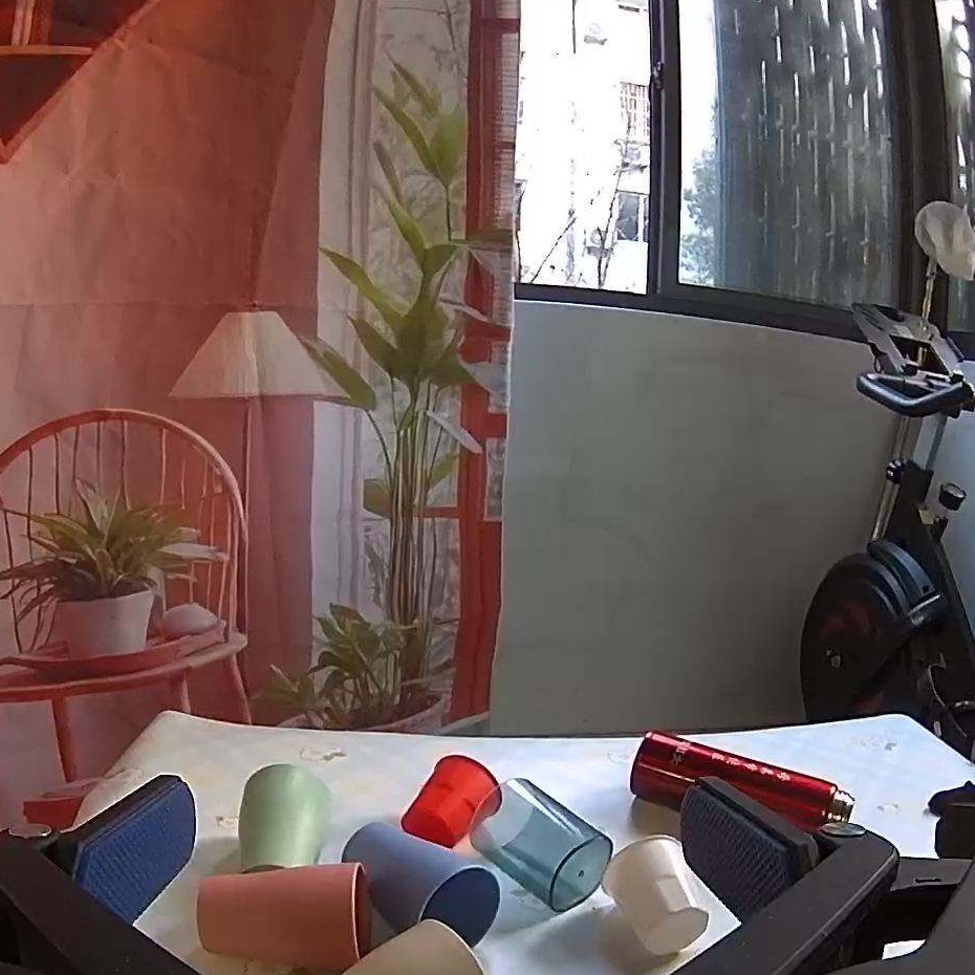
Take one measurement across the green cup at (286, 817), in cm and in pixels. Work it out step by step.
Physical size: about 6.7 cm
Endpoints: (238, 817), (328, 817)
Apparent size = 328 - 238 = 90 px
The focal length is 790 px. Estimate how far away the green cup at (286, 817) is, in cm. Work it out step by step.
Depth = focal length * physical size / apparent size = 790 * 6.7 / 90 = 58.8 cm
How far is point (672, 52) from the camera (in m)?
1.436
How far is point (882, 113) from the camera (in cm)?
155.4
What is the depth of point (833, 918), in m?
0.074
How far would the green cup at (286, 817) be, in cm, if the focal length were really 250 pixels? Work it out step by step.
Depth = focal length * physical size / apparent size = 250 * 6.7 / 90 = 18.6 cm
